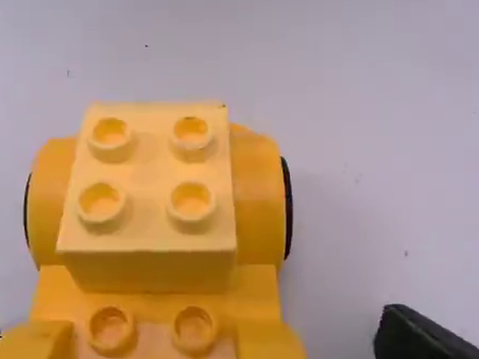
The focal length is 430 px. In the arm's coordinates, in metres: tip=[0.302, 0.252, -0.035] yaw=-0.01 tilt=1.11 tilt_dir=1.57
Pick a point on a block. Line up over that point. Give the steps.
Block: at (148, 221)
Spot straight below the gripper: (190, 332)
Error right in the picture ≈ -0.007 m
Error up in the picture ≈ 0.009 m
Picture right, in the arm's axes = (cos(yaw), sin(yaw)) = (cos(-0.01), sin(-0.01)) = (1.000, -0.010)
Picture up, in the arm's axes = (-sin(yaw), cos(yaw)) = (0.010, 1.000)
Move = error right × picture right + error up × picture up = -0.007 × (1.000, -0.010) + 0.009 × (0.010, 1.000) = (-0.007, 0.009) m
Goal = tip + move = (0.302, 0.252) + (-0.007, 0.009) = (0.295, 0.261) m
Distance to move = √((-0.007)² + 0.009²) = 0.011 m
Lined up before moving (within 0.02 m)? 0.011 < 0.02, so yes
